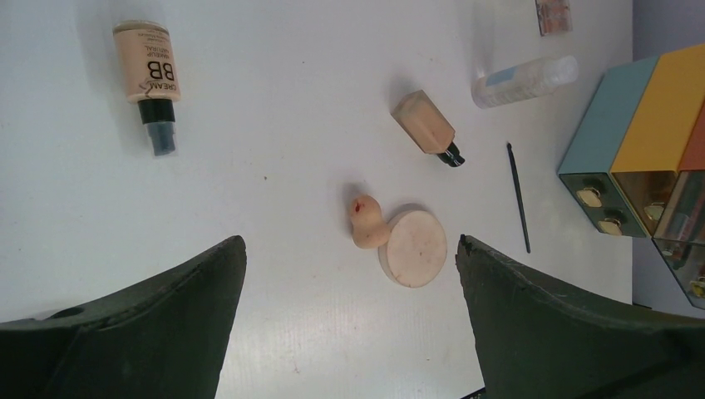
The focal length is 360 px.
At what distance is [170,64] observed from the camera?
26.1 centimetres

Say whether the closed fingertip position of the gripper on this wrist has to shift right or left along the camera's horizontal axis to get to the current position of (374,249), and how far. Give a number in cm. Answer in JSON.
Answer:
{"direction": "right", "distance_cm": 2.3}

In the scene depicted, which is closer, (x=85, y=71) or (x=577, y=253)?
(x=85, y=71)

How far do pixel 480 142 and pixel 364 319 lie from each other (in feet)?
0.879

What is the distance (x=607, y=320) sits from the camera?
0.063 meters

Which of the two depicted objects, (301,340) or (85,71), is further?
(301,340)

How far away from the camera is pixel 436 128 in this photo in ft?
1.269

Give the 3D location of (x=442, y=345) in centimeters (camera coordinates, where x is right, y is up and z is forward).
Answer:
(11.0, -18.1, 44.4)

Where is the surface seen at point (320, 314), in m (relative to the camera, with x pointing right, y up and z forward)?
(-0.034, -0.115, 0.360)

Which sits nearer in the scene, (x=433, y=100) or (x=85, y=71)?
(x=85, y=71)

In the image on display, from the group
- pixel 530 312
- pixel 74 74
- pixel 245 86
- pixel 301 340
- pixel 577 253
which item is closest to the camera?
pixel 530 312

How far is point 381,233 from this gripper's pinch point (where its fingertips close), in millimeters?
208

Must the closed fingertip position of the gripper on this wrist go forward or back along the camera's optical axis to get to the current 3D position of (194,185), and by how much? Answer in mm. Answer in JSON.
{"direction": "forward", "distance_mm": 149}

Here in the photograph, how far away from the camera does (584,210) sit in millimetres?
574

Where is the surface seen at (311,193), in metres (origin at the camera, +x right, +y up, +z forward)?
(-0.042, 0.007, 0.351)

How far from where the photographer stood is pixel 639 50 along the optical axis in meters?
0.687

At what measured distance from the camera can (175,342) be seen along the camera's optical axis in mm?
90

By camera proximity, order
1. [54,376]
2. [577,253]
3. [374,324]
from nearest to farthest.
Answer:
[54,376]
[374,324]
[577,253]

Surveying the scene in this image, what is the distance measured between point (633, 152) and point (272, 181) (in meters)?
0.470

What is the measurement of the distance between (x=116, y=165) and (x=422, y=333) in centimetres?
35.9

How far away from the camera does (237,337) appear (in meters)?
0.320

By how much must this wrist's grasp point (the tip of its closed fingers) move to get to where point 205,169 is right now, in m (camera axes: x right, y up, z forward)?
(-0.125, 0.044, 0.153)

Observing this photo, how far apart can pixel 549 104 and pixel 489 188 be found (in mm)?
182

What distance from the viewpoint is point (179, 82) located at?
29.1 cm

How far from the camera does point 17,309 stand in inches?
9.68

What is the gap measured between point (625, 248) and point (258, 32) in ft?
2.403

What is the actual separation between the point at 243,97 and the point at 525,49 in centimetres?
40.9
